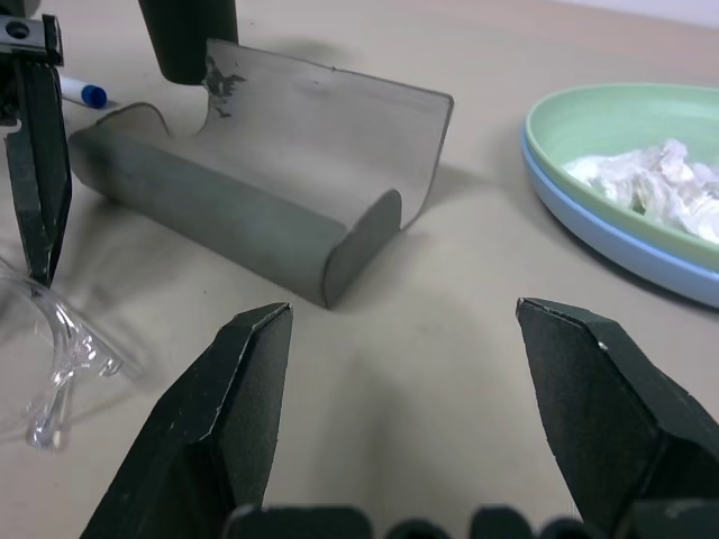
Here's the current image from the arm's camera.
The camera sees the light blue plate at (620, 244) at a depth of 165 mm.
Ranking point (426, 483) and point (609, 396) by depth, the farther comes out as point (426, 483).
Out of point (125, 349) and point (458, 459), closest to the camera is point (458, 459).
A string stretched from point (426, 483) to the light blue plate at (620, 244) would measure 113 mm.
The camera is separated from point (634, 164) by 200 mm.
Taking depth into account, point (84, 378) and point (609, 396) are 148 mm apart.
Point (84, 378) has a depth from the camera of 144 mm.
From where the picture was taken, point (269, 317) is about 87 mm away.
